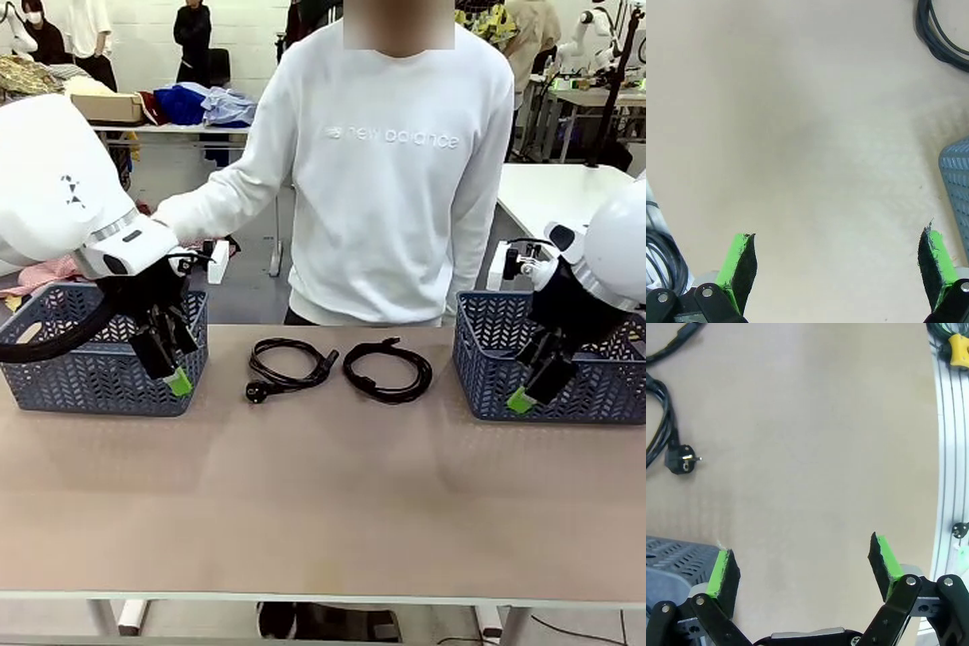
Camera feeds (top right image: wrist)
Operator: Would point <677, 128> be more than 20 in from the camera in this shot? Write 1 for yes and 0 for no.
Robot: 0
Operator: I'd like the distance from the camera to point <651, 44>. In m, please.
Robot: Roughly 0.311 m.
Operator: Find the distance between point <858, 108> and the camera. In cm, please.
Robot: The camera is 31.4 cm from point <858, 108>.
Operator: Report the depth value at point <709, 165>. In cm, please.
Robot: The depth is 31.9 cm.
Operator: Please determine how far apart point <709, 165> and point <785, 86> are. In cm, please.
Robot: approx 11.5 cm
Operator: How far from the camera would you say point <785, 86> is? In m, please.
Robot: It's 0.313 m away.
